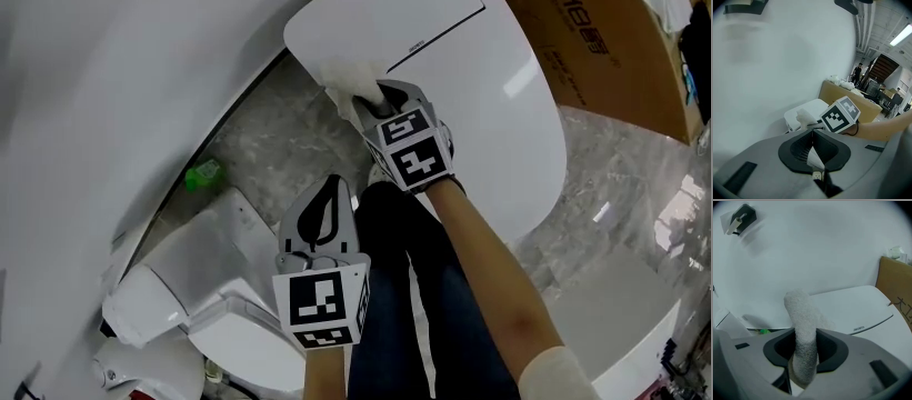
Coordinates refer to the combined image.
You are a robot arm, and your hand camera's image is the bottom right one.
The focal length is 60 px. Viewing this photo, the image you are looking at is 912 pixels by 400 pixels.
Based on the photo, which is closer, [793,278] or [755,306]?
[793,278]

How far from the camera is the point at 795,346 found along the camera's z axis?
0.080 m

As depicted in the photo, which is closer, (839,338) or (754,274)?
(839,338)

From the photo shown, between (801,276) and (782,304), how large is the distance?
0.258 meters

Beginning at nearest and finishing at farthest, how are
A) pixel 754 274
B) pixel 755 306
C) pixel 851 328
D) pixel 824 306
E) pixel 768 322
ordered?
pixel 851 328 < pixel 824 306 < pixel 754 274 < pixel 755 306 < pixel 768 322

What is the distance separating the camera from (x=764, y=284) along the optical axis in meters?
0.304

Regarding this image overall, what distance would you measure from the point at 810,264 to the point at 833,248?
0.496ft

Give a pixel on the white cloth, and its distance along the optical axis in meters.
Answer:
(802, 329), 0.087 meters

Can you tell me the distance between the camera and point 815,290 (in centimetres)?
37.6

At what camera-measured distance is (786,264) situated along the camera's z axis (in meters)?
0.263

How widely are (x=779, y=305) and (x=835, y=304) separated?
403mm

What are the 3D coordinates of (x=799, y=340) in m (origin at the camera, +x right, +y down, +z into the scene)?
(-0.018, 0.060, 0.076)

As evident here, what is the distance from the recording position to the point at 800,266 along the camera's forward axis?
0.282 meters

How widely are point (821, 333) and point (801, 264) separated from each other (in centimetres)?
31.9

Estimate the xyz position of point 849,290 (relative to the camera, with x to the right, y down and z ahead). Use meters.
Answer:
(0.167, -0.041, 0.241)

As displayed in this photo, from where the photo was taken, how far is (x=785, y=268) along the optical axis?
27.7cm

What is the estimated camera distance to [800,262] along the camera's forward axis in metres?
0.271

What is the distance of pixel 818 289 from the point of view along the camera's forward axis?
0.372 meters
